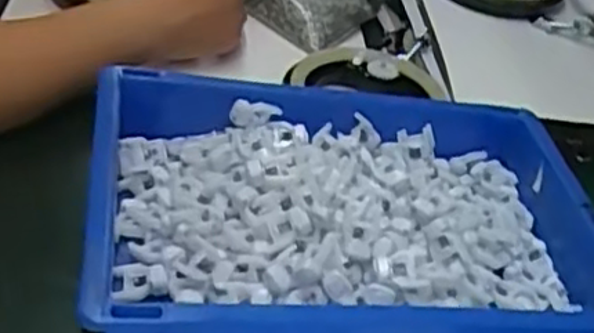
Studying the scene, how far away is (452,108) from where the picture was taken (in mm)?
557

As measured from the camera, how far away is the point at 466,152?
571 mm

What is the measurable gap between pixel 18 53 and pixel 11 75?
16mm

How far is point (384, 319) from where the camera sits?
392 millimetres

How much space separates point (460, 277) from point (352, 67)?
22.9 centimetres

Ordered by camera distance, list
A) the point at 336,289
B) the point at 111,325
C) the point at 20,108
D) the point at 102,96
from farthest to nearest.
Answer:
1. the point at 20,108
2. the point at 102,96
3. the point at 336,289
4. the point at 111,325

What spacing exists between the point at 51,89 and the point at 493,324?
13.36 inches

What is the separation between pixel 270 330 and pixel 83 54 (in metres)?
0.279

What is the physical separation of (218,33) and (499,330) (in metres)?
0.328

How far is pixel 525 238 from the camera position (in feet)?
1.675

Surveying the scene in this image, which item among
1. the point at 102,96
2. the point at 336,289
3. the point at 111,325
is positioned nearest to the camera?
the point at 111,325

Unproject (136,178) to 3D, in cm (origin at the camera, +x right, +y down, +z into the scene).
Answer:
(-9.8, 0.8, 49.3)

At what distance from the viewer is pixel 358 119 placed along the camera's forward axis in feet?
1.744

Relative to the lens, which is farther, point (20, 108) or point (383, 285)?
point (20, 108)

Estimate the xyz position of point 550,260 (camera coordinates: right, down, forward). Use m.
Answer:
(0.164, 0.061, 0.515)

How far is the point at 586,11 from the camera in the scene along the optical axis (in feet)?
2.373

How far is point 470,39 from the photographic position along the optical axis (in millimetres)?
702

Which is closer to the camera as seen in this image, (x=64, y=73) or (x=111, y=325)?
(x=111, y=325)

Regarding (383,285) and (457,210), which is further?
(457,210)

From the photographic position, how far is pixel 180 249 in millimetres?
448

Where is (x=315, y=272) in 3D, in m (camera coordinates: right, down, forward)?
(0.010, 0.056, 0.421)

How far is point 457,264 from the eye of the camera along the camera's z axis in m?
0.468

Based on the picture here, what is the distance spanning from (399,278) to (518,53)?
336mm
